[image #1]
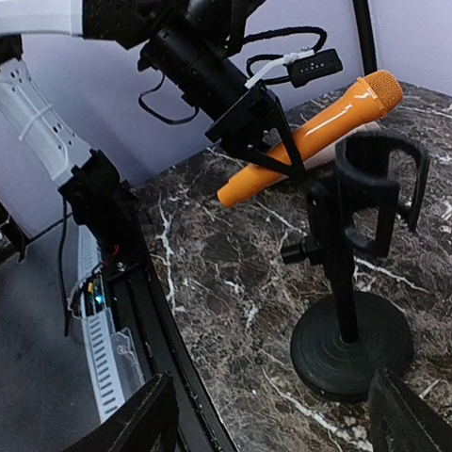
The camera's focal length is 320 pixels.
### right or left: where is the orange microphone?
right

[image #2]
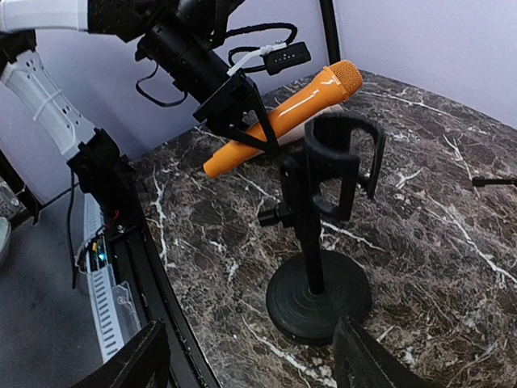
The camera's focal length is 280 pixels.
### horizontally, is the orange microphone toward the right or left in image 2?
right

